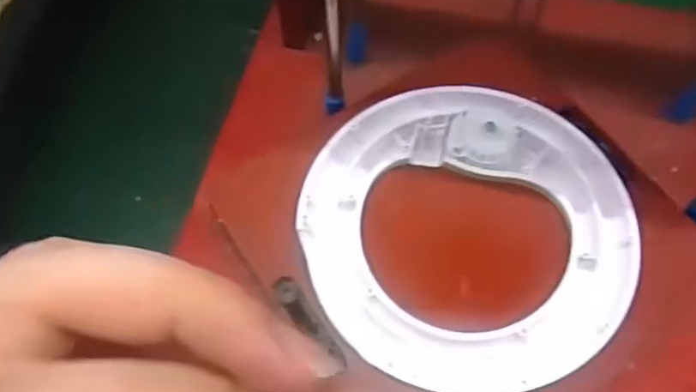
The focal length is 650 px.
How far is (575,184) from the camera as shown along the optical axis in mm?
267

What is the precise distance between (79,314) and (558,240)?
0.19 meters

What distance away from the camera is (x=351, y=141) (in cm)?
28.1

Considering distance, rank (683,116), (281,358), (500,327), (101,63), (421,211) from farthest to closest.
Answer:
(101,63) > (683,116) > (421,211) > (500,327) > (281,358)

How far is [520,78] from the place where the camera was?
0.30 meters

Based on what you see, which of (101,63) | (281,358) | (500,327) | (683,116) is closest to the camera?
(281,358)

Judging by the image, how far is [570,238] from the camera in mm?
257

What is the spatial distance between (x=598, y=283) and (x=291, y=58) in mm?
188

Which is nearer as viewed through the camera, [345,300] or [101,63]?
[345,300]

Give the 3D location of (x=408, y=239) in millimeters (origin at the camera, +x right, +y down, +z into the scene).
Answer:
(25, 18, 262)

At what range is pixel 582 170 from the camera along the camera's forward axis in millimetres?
271

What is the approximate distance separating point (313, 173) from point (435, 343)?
87 mm

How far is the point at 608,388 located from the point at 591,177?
87 mm

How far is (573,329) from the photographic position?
0.786ft

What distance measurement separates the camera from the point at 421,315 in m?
0.25

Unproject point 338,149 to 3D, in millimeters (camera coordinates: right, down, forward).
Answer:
(-4, -20, 280)

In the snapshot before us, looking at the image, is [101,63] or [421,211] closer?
[421,211]

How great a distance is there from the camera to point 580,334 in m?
0.24

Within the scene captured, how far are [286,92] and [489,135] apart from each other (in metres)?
0.11

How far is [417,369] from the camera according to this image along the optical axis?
233 mm

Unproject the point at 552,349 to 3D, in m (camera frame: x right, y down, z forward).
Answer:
(0.076, 0.057, 0.236)

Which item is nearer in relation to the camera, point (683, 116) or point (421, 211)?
point (421, 211)
